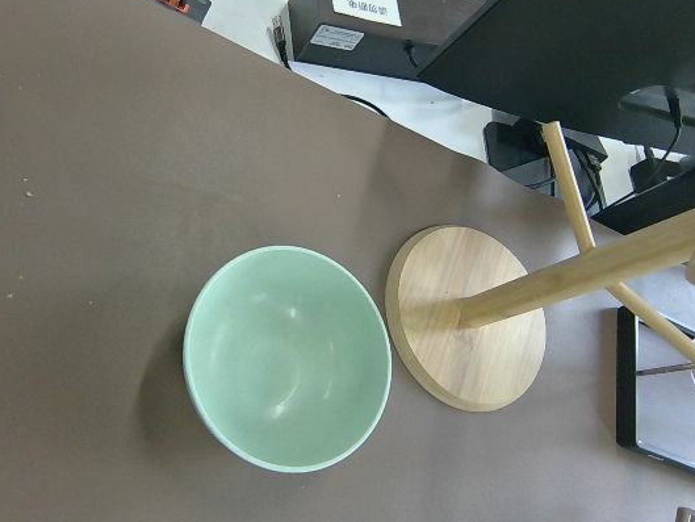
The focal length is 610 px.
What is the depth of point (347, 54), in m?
0.651
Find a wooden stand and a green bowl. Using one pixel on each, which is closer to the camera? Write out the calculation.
Wooden stand: pixel (463, 301), depth ≈ 48.4 cm
Green bowl: pixel (288, 354), depth ≈ 40.9 cm
Compare the depths: 40.9 < 48.4
Closer: green bowl
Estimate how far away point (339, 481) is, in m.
0.405
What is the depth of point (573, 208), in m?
0.373
